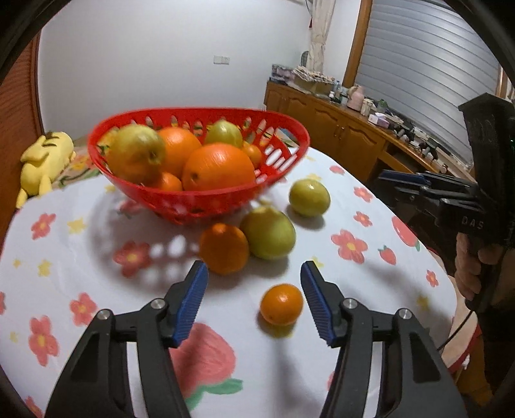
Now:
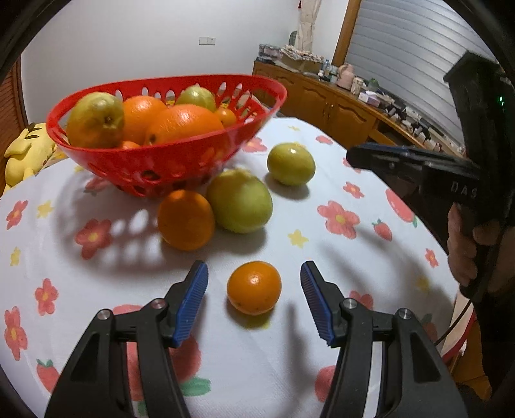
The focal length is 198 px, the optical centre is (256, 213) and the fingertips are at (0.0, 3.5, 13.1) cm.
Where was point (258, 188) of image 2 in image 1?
[286, 223]
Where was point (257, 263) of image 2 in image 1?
[285, 285]
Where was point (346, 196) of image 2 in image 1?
[356, 225]
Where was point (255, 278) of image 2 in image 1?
[284, 297]
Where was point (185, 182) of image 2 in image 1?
[222, 215]
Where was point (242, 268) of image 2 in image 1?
[273, 290]
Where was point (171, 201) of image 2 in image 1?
[214, 234]
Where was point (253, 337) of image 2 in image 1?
[279, 345]
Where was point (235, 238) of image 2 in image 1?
[264, 264]
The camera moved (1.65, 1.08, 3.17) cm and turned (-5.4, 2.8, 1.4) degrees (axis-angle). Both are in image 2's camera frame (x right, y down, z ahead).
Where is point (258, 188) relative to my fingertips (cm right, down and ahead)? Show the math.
In image 1: (286, 223)
Lens distortion: small
Corrected for the turn = (286, 223) rotated by (5.4, -2.8, -1.4) degrees = (276, 204)
Shift in x = 276 - 258 = 18 px
Pixels from centre = 276 - 256 = 20 px
Depth = (focal length * move right - pixels from centre * move ahead) / shift = (198 * 1.65 - 20 * 3.17) / 18 = (326.7 - 63.4) / 18 = 263.3 / 18 = 14.6 cm
Right of the camera = (x - centre x) * depth / focal length = (258 - 256) * 14.6 / 198 = 0.1 cm
Down from the camera = (y - centre y) * depth / focal length = (188 - 213) * 14.6 / 198 = -1.8 cm
Offset = (right, down, depth) - fingertips = (0.1, -1.8, 14.6) - (0.0, 3.5, 13.1) = (0.1, -5.3, 1.5) cm
Between the fingers? no
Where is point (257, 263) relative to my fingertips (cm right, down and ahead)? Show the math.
In image 1: (285, 285)
Lens distortion: too large to triangulate
Depth by eye: about 12.5 cm
Right of the camera = (x - centre x) * depth / focal length = (257 - 256) * 12.5 / 198 = 0.1 cm
Down from the camera = (y - centre y) * depth / focal length = (263 - 213) * 12.5 / 198 = 3.2 cm
Offset = (right, down, depth) - fingertips = (0.1, 3.2, 12.5) - (0.0, 3.5, 13.1) = (0.1, -0.3, -0.6) cm
Between the fingers? yes
